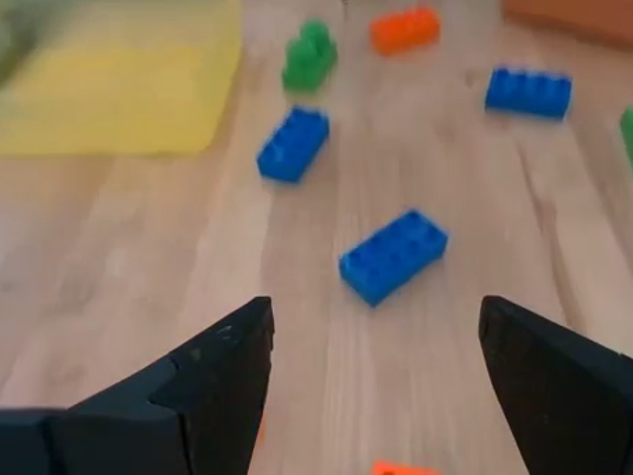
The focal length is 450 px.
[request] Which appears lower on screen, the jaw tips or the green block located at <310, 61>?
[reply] the jaw tips
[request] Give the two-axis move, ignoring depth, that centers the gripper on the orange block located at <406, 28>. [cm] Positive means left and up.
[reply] (-5.8, 10.6)
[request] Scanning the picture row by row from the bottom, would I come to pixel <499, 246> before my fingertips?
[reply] no
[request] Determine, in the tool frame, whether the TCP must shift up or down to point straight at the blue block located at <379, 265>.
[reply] down
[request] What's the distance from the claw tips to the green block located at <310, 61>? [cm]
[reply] 35.1
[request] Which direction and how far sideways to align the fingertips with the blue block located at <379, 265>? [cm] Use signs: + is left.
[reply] -1.6
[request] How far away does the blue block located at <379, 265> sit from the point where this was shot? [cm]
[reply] 27.2
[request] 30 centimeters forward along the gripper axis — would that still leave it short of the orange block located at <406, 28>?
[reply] yes
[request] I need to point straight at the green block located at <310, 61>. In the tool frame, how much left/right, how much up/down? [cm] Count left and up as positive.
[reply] (3.3, 7.4)
